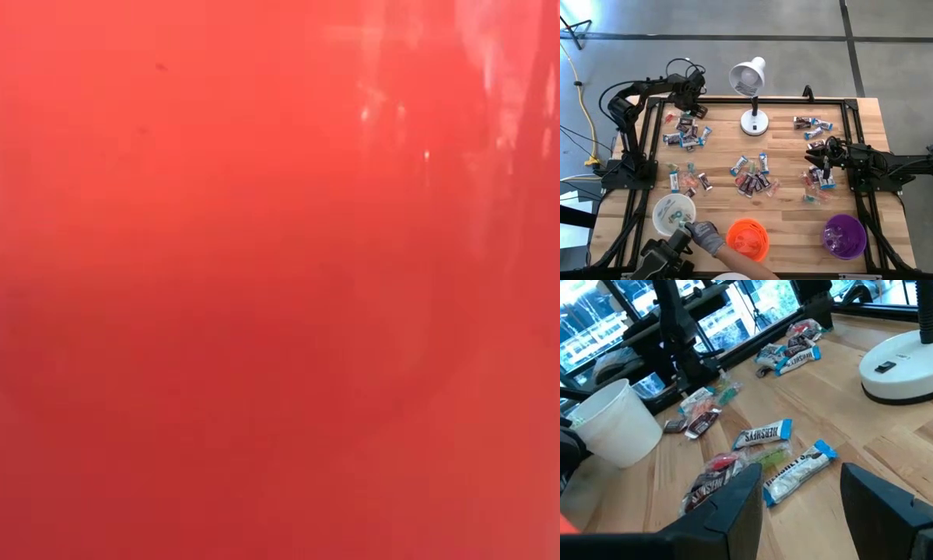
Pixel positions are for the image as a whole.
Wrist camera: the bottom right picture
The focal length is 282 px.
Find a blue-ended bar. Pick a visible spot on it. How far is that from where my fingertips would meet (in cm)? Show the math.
Where the fingertips would meet: at (805, 474), depth ~ 10.9 cm
Blue-ended bar: at (795, 469), depth ~ 29.9 cm
Ahead = object depth - fingertip depth = 29.9 - 10.9 = 19.0 cm
Right of the fingertips ~ 0.8 cm
Down from the fingertips ~ 2.6 cm
Straight-line distance = sqrt(ahead**2 + right**2 + down**2) = sqrt(19.0**2 + 0.8**2 + 2.6**2) = 19.2 cm
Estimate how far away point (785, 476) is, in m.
0.297
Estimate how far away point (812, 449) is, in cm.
31.2
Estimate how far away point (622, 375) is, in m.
1.098
